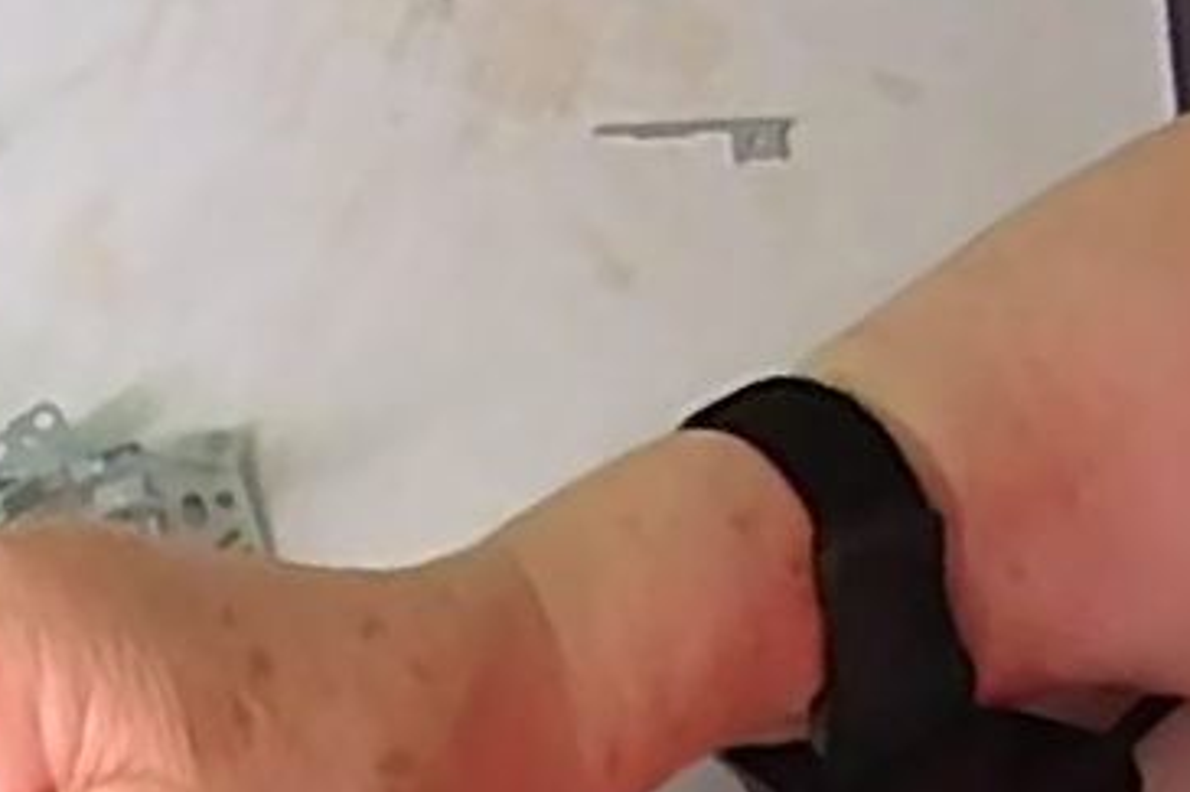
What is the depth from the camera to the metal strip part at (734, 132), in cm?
46.8
